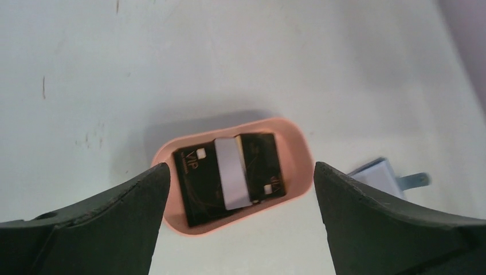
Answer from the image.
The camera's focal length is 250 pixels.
In the left-right direction, the pink tray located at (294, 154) is displaced from the claw by 7 centimeters right.
Only counting the approach direction, the pink tray is forward of the fingertip plane by 11 centimeters.
